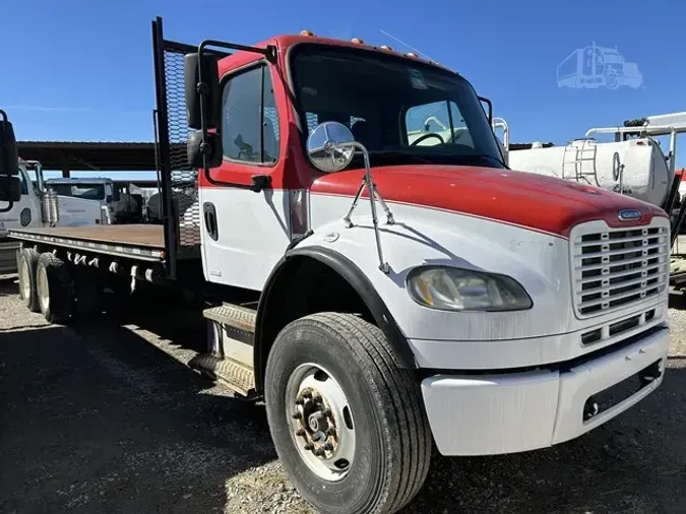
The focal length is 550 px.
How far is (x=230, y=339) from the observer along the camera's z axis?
3857mm

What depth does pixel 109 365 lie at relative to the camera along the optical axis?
568 centimetres

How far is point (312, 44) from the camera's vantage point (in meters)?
3.43

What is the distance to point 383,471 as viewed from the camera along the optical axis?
237 centimetres

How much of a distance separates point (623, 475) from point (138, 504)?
8.97ft

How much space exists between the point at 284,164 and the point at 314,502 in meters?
1.86

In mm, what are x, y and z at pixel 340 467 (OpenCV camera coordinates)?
(-10, 1039, 2709)

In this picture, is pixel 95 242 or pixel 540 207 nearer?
pixel 540 207

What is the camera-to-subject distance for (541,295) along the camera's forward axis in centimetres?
226

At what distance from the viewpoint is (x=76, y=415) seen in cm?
430

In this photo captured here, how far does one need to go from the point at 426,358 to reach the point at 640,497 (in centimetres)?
166

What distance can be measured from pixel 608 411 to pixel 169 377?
395 centimetres

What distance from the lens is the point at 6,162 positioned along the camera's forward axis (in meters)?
4.20

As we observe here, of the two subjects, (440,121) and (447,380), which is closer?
(447,380)

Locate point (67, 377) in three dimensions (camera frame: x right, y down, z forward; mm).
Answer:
(-2659, 1163, 5309)

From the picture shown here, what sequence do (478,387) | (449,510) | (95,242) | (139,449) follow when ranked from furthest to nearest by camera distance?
(95,242) > (139,449) > (449,510) > (478,387)

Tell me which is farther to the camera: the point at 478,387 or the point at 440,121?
the point at 440,121

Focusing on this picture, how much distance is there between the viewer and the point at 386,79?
145 inches

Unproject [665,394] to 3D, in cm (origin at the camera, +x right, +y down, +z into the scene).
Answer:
(264, 113, 451)

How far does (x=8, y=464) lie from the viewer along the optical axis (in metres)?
3.49

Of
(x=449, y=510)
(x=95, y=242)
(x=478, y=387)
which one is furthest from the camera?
(x=95, y=242)

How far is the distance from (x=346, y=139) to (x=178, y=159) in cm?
206

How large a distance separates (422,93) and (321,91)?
82 centimetres
